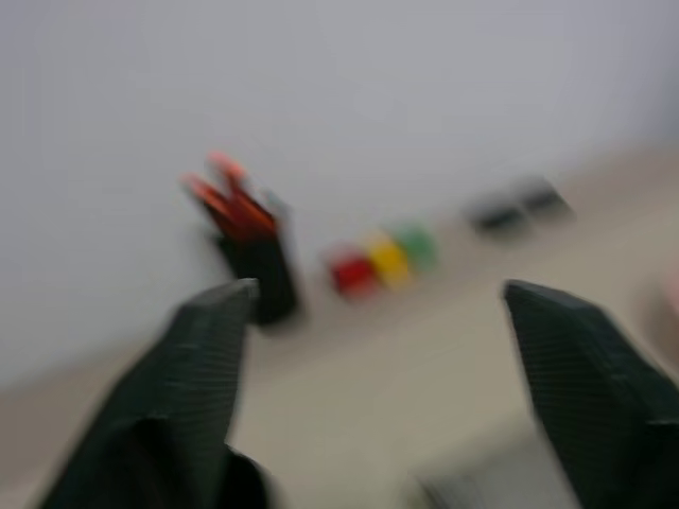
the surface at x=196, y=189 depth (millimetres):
423
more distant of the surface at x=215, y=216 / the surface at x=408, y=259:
surface at x=408, y=259
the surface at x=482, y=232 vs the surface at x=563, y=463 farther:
surface at x=482, y=232
